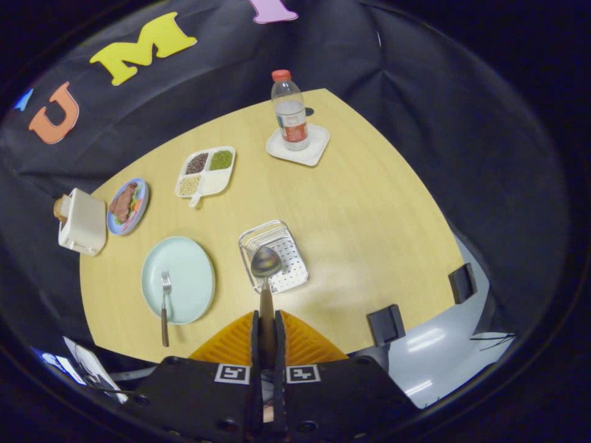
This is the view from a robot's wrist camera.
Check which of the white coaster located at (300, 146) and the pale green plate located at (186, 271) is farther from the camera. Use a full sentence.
Of the white coaster located at (300, 146) and the pale green plate located at (186, 271), the more remote from the camera is the white coaster.
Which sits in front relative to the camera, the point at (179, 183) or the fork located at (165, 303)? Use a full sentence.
In the depth comparison of the point at (179, 183) and the fork located at (165, 303), the closer one is the fork located at (165, 303).
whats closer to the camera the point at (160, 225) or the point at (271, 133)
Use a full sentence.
Of the point at (160, 225) and the point at (271, 133), the one in front from the camera's view is the point at (160, 225).
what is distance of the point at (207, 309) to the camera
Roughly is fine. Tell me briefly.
The camera is separated from the point at (207, 309) by 315mm.
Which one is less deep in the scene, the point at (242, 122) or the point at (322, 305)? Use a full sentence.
Between the point at (242, 122) and the point at (322, 305), the lens is nearest to the point at (322, 305).
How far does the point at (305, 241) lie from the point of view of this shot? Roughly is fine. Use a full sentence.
Along the camera's viewing axis, the point at (305, 241) is 351mm out.
